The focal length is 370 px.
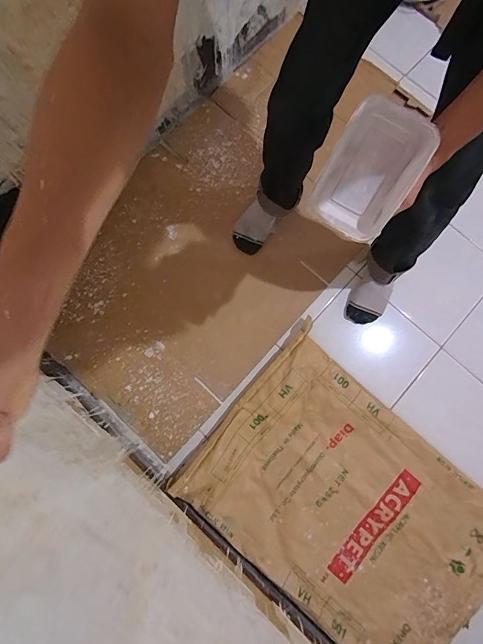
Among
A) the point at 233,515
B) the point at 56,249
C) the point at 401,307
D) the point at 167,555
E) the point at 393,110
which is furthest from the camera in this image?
the point at 401,307

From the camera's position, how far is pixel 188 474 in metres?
0.88

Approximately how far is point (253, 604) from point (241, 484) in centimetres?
24.5

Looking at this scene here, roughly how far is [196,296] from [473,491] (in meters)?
0.88

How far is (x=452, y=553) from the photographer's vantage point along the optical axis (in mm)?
905

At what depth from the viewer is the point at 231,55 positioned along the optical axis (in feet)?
3.52

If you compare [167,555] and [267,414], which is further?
[267,414]

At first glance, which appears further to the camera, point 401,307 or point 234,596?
point 401,307

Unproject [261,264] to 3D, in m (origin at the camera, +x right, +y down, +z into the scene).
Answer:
(0.057, -0.163, 1.037)

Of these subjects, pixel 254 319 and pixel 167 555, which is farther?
pixel 254 319

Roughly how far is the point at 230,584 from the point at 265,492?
0.23 metres

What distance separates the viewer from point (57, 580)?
1.343 ft

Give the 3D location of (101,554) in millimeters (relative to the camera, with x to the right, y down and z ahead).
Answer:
(-191, 316, 502)

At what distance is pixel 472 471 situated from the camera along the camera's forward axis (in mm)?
966

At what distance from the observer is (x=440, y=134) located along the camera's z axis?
0.48 metres

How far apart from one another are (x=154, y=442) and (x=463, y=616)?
84.7cm

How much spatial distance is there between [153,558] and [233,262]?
0.71m

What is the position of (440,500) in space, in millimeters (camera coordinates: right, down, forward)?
(501, 448, 926)

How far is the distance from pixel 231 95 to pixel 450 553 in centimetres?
138.2

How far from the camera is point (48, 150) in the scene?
258mm

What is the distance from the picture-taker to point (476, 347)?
3.563ft

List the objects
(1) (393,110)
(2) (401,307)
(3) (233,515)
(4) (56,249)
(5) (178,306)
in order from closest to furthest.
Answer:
(4) (56,249), (1) (393,110), (3) (233,515), (5) (178,306), (2) (401,307)

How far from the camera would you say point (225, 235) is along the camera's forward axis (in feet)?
3.42
